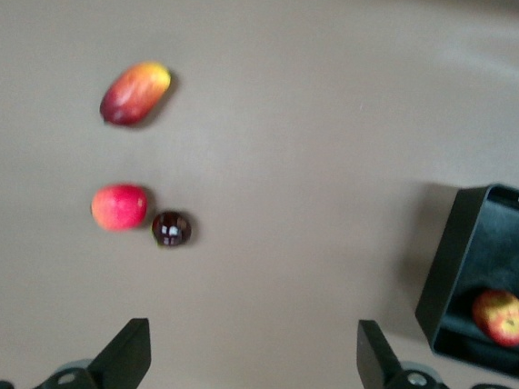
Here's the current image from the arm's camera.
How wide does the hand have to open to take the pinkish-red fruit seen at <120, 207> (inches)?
About 3.2 inches, judging by the image.
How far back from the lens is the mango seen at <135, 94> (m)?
About 0.515 metres.
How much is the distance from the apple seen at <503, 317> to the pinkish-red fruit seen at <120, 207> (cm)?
Just about 57.4 centimetres.
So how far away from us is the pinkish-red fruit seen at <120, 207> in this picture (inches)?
20.5 inches or so.
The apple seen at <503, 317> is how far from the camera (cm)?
Approximately 49.4 centimetres.
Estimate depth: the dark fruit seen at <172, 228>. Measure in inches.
21.0 inches.
